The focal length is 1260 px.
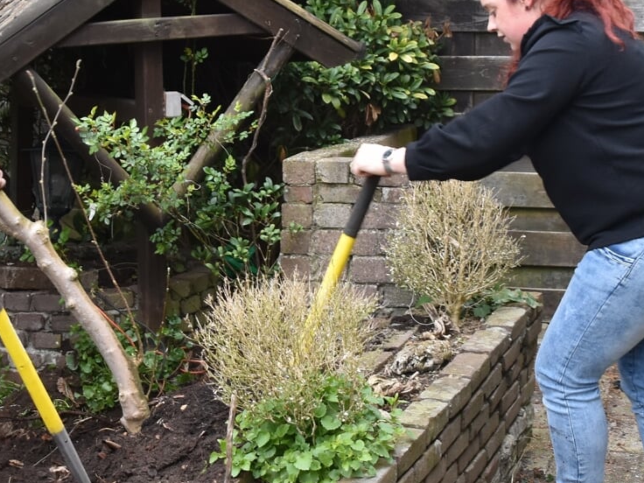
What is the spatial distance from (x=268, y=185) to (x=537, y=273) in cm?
147

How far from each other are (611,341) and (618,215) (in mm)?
387

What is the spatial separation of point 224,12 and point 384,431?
9.17 ft

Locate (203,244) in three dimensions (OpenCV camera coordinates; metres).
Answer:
(-0.54, 0.01, 5.71)

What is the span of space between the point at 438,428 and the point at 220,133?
5.80 feet

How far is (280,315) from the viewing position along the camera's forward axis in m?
3.59

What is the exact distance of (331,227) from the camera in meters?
5.54

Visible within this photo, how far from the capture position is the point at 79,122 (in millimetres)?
4731

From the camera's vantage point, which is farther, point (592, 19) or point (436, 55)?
point (436, 55)

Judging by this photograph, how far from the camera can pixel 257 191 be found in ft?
18.6

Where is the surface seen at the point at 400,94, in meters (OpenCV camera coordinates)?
(0.40, -0.76, 6.48)

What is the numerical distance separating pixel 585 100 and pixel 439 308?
59.9 inches

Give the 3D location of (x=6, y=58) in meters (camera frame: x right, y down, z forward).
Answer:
(-1.04, -0.60, 4.11)

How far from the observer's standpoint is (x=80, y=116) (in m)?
5.97

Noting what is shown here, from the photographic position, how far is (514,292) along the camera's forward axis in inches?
204

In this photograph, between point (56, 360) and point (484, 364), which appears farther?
point (56, 360)

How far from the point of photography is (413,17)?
7039mm

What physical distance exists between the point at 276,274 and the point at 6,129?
222cm

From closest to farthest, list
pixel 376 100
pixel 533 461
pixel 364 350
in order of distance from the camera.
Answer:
pixel 364 350
pixel 533 461
pixel 376 100

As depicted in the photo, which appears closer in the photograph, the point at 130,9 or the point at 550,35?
the point at 550,35

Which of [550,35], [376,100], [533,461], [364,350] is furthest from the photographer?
[376,100]

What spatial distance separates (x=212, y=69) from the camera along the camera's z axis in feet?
21.5

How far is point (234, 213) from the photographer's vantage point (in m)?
5.76
